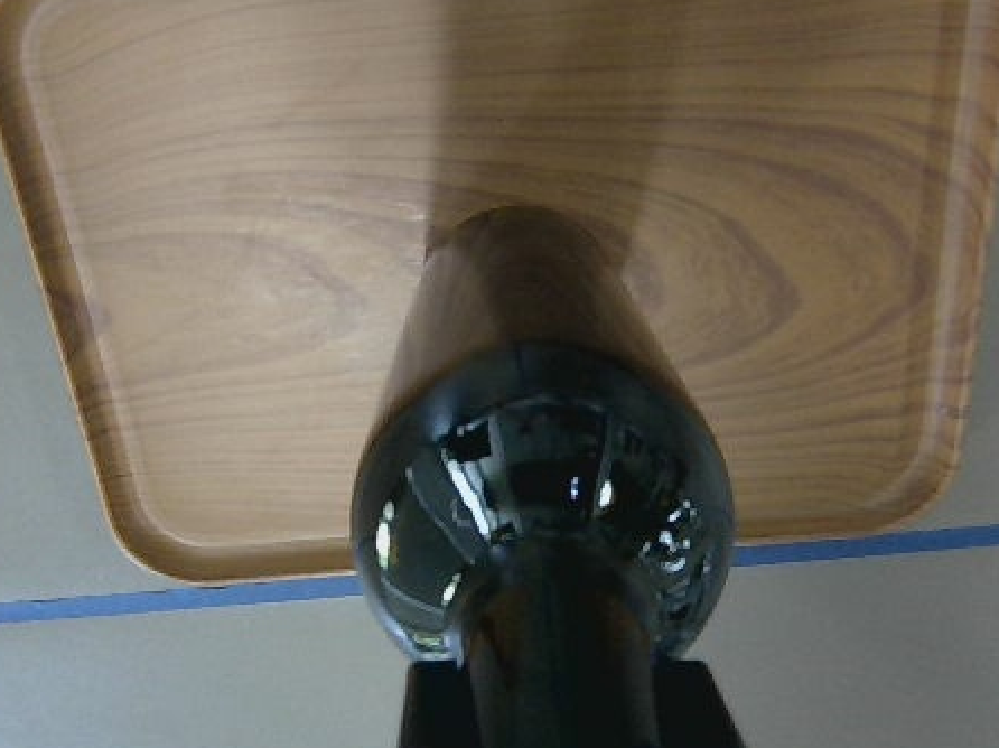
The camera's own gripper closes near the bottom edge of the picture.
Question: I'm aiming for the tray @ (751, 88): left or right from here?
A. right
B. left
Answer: A.

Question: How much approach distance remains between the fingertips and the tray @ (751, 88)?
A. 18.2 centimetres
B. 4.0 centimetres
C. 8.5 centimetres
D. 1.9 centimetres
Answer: A.

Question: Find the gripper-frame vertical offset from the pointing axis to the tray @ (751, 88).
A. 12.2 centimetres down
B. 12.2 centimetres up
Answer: B.

